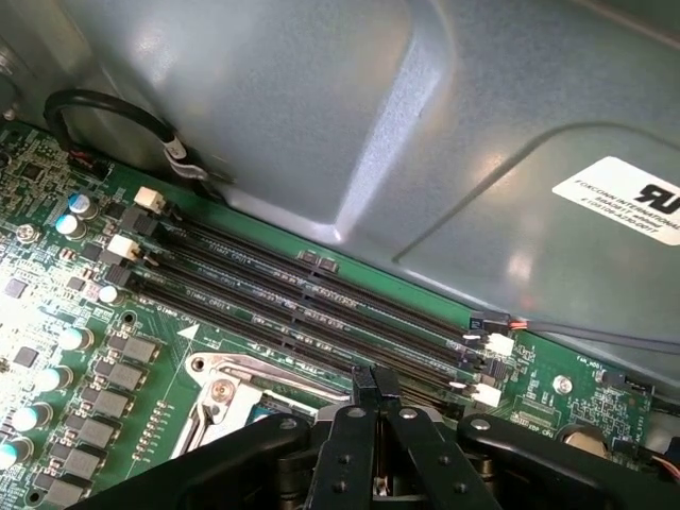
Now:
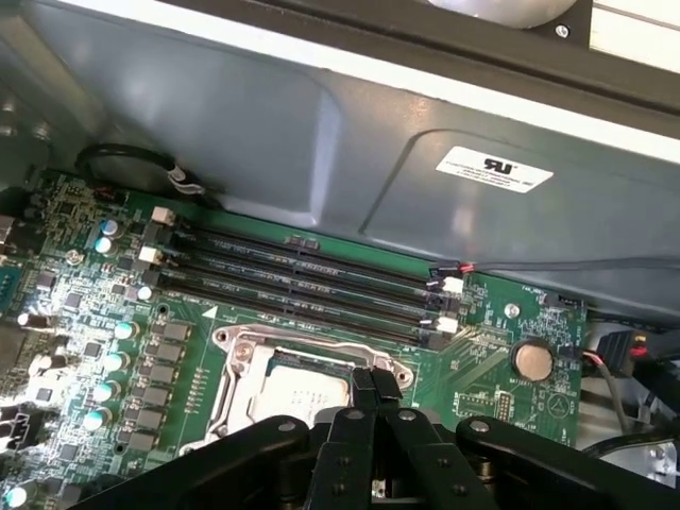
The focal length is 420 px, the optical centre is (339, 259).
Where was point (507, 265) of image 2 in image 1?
[571, 329]
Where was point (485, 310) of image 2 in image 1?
[529, 380]
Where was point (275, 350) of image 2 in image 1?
[263, 393]
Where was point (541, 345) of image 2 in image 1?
[595, 436]
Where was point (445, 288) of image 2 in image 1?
[488, 346]
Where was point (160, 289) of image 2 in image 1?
[130, 292]
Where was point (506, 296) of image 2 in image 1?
[557, 366]
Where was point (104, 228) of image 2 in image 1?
[72, 204]
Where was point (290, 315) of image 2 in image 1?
[289, 350]
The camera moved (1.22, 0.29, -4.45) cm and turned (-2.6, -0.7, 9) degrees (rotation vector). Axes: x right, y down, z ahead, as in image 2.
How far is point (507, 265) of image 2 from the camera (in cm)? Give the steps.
Same point in image 1: (571, 329)
Lens distortion: small
With the camera's turn undone = (571, 329) rotated by (2.6, 0.7, -9) degrees = (583, 273)
Shift in x = 583 - 507 = 76 px
Pixels from centre = 583 - 339 = 244 px
Depth = (focal length · move right - pixels from centre · move ahead) / shift = (420 · 1.22 - 244 · (-4.45)) / 76 = (512.4 - (-1085.8)) / 76 = 1598.2 / 76 = 21.0 cm
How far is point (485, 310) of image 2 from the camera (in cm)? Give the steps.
Same point in image 1: (529, 380)
Lens distortion: small
With the camera's turn undone = (529, 380) rotated by (2.6, 0.7, -9) degrees = (548, 329)
Shift in x = 548 - 485 = 63 px
Pixels from centre = 548 - 339 = 209 px
Depth = (focal length · move right - pixels from centre · move ahead) / shift = (420 · 1.22 - 209 · (-4.45)) / 63 = (512.4 - (-930.05)) / 63 = 1442.45 / 63 = 22.9 cm
